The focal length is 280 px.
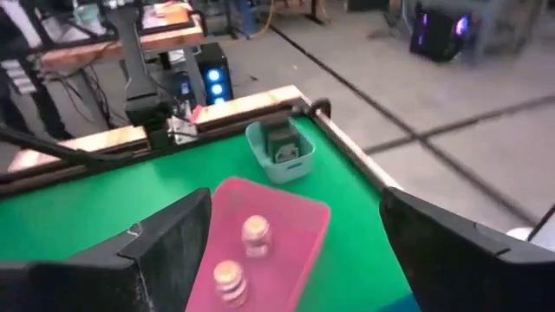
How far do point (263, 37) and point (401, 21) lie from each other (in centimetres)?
195.1

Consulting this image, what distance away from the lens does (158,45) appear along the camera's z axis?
146.8 cm

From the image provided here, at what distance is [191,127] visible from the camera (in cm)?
70.1

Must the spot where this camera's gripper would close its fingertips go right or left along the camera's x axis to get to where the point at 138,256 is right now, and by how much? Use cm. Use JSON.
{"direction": "left", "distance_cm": 3.9}

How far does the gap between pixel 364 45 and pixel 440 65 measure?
39.04 inches

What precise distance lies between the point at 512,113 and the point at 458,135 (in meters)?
0.56

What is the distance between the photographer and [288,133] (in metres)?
0.54

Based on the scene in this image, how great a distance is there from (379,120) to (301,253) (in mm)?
1978

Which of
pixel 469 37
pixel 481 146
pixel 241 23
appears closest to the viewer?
pixel 481 146

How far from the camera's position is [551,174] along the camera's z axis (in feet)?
5.35

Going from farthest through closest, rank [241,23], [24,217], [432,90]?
[241,23] > [432,90] > [24,217]

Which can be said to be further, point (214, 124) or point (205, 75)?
point (205, 75)

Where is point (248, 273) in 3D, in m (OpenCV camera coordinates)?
(-0.041, 0.175, 0.415)

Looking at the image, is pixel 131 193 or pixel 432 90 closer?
pixel 131 193

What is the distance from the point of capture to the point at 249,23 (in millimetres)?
4336

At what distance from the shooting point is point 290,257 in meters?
0.43

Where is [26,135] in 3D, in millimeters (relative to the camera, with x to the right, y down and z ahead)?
(-483, -37, 540)

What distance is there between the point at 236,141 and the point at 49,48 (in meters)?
1.44

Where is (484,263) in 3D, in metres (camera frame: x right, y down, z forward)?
(0.049, 0.026, 0.065)

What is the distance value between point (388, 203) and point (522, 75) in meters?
3.44

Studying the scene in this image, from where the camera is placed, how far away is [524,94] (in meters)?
2.34

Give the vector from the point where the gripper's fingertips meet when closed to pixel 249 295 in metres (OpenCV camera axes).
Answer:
(-0.048, 0.177, 0.281)

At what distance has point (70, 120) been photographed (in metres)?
1.70

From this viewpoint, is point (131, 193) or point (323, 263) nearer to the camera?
point (323, 263)

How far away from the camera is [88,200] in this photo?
56.3 cm

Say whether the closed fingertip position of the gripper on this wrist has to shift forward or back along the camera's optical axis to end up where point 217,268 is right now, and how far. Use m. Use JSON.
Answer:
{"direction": "forward", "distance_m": 0.249}

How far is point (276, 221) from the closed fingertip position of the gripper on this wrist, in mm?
384
